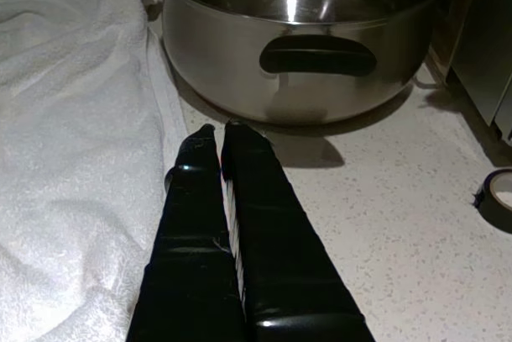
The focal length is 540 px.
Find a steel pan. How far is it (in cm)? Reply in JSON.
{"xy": [302, 3], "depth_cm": 56.1}
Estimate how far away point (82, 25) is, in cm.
59.1
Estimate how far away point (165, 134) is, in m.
0.462
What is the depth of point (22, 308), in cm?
34.7
